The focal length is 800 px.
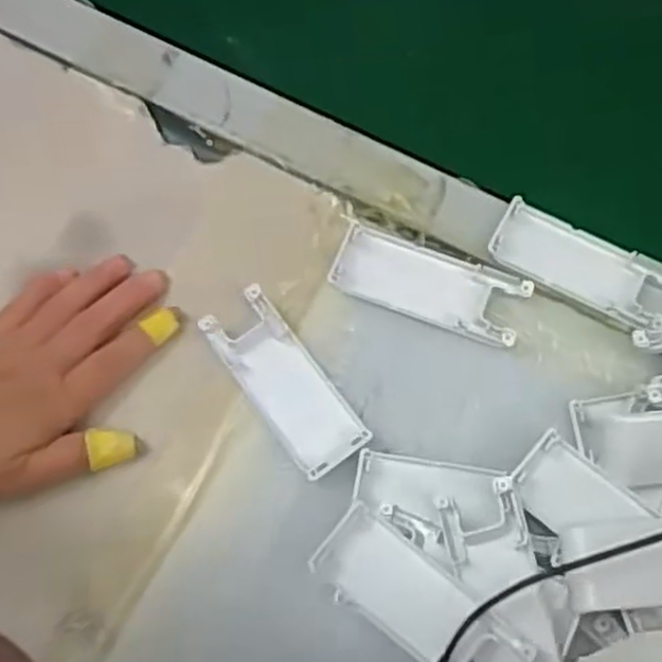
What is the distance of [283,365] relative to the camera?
42.5cm

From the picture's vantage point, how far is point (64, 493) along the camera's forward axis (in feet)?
1.356

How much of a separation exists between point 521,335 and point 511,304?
18 mm

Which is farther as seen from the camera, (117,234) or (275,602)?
(117,234)

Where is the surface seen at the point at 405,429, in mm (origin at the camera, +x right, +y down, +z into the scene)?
(39, 52, 419)

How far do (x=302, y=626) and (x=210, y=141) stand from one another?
0.283m

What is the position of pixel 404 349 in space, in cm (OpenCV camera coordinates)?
(4.0, 1.0, 43.3)

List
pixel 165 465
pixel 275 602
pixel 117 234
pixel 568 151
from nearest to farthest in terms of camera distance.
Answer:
pixel 275 602 < pixel 165 465 < pixel 117 234 < pixel 568 151

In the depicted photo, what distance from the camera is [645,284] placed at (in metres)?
0.440

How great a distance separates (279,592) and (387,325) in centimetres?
15.0

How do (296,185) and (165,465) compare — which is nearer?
(165,465)

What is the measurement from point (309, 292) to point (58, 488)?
16.4 cm

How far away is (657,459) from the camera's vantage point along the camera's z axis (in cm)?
38.6

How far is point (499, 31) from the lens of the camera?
3.280 ft

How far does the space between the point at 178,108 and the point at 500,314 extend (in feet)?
0.751

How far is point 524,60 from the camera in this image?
1.013m

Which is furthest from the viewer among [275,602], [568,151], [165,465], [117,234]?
[568,151]

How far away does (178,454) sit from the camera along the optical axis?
418 millimetres

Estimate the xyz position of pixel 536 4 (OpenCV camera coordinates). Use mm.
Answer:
(249, -395, 960)

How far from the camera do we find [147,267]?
1.506 feet

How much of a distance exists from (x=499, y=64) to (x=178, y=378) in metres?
0.763

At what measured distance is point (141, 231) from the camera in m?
0.467

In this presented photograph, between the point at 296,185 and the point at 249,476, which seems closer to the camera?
the point at 249,476
